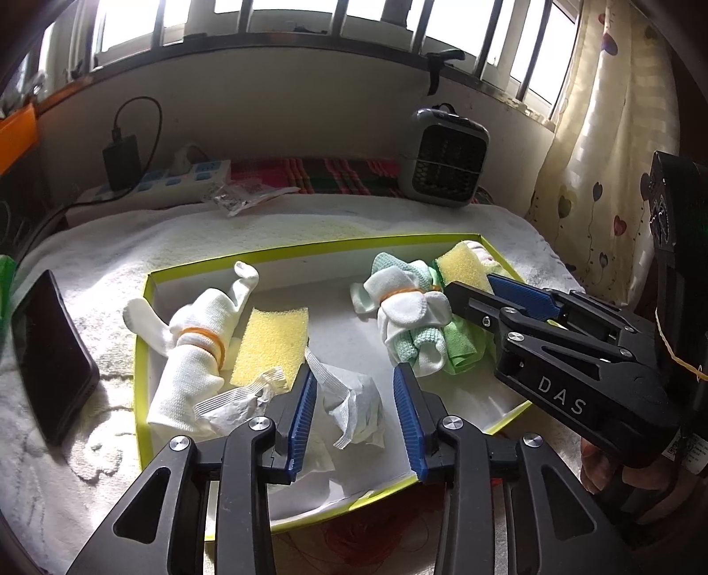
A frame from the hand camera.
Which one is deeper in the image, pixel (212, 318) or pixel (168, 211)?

Pixel (168, 211).

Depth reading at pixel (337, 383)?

10.9 cm.

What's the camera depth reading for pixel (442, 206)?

35.1 cm.

